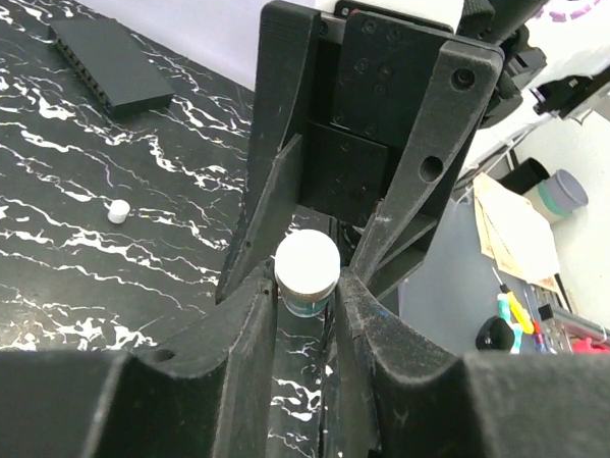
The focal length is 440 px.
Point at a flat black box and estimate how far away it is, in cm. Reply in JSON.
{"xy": [111, 65], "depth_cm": 61.3}
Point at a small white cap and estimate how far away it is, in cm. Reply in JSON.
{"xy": [120, 210], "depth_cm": 51.1}
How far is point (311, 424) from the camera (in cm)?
50.7
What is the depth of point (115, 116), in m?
0.60
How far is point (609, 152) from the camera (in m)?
2.52
